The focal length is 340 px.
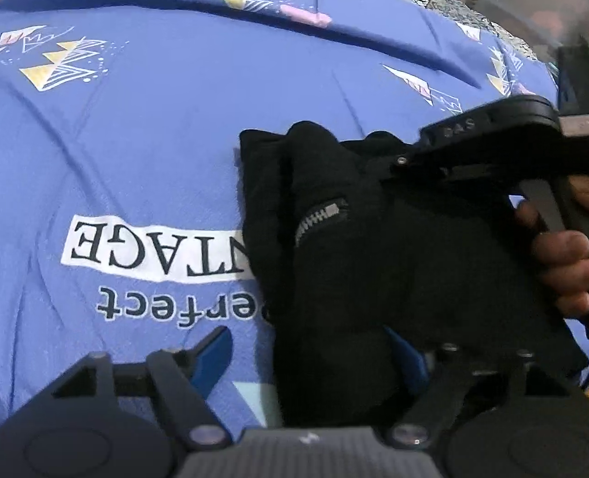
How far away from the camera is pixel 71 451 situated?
0.044 meters

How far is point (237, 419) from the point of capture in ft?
0.488

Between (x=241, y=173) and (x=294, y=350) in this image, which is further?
(x=241, y=173)

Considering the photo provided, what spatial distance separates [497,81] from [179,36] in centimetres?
65.0

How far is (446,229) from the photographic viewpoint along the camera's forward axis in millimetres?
162

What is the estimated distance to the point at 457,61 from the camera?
0.548 meters

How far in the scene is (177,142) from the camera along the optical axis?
25.0 centimetres

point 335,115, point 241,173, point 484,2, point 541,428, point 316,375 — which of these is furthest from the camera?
point 484,2

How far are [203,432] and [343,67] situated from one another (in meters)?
0.462

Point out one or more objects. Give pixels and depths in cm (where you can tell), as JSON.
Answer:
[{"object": "silver zipper", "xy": [321, 220], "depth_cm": 16.6}, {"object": "black pants", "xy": [374, 250]}, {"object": "storage bin", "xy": [549, 11], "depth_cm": 69.2}, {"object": "blue printed bedsheet", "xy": [117, 135], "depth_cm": 23.5}]

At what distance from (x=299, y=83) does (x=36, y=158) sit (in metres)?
0.282

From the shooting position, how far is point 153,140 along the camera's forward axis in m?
0.243

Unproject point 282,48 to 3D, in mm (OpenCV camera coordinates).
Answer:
(-18, -255, 405)

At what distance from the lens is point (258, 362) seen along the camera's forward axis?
0.170 m

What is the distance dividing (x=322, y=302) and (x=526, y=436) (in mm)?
103

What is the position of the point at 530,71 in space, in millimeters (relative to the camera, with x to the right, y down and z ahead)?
(587, -427, 628)

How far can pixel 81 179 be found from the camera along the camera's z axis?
0.660 feet

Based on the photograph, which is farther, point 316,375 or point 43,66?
point 43,66
